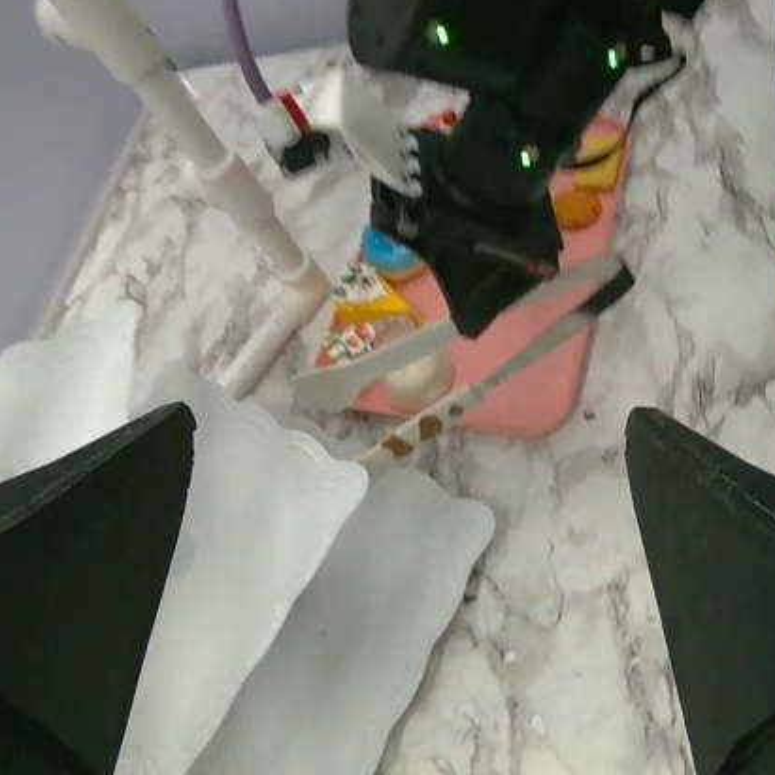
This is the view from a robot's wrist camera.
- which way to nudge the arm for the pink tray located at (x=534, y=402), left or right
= right
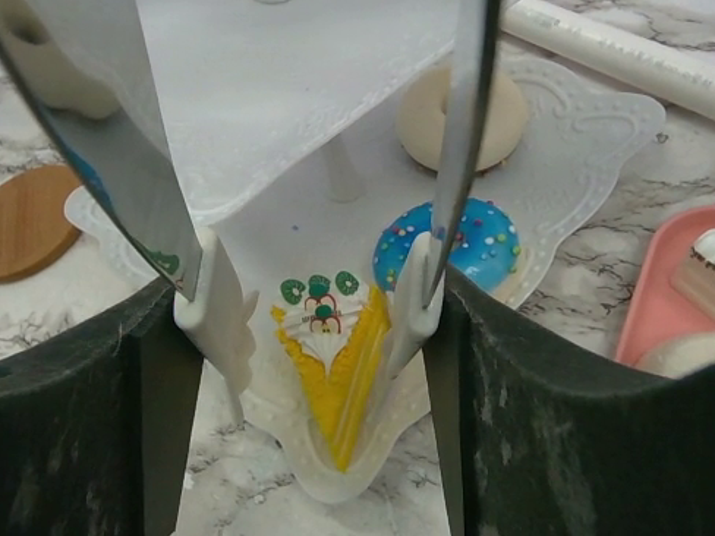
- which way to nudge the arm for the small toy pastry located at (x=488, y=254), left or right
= right
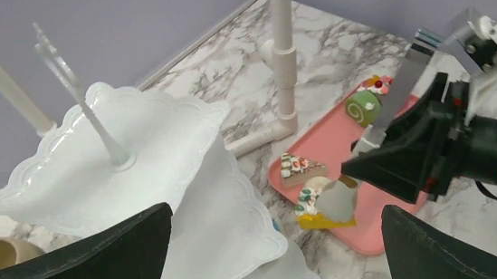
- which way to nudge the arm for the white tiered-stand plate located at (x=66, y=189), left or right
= left
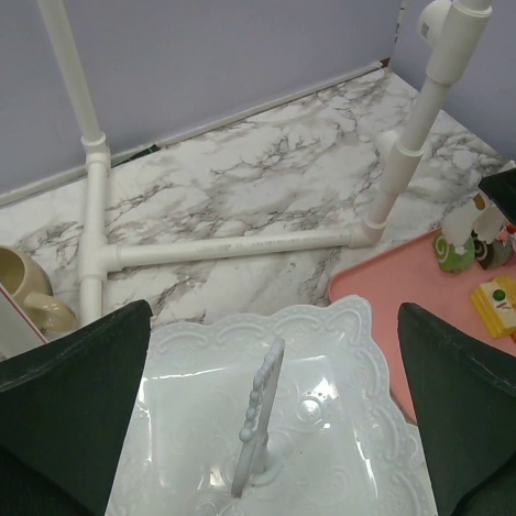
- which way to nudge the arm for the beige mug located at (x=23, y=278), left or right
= left
